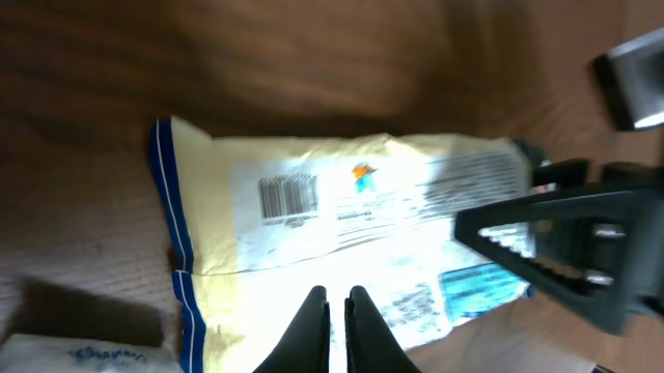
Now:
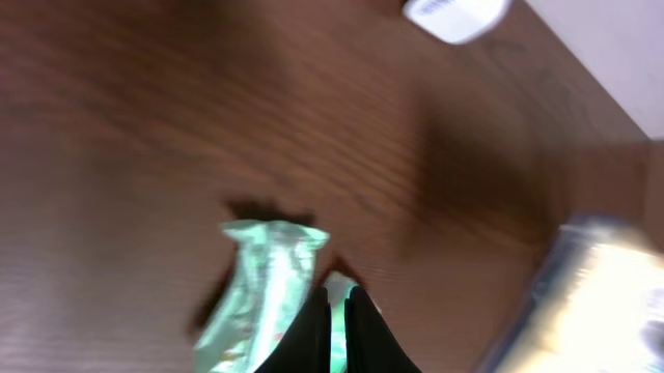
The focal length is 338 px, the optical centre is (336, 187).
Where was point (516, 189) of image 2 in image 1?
[466, 48]
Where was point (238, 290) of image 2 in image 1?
out of view
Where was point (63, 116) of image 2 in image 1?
out of view
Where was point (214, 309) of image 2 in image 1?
out of view
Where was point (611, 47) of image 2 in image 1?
out of view
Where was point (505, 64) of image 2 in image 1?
out of view
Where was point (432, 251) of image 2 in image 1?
hidden
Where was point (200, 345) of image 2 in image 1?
out of view
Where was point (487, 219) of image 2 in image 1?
[424, 107]
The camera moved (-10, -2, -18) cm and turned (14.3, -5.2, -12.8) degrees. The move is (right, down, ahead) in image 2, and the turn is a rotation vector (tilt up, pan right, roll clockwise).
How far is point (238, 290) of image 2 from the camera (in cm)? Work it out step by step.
In image 1: out of view, so can't triangulate
Depth ~ 22.9 cm
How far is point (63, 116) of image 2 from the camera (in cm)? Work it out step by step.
In image 1: out of view, so can't triangulate
Depth ~ 19.1 cm
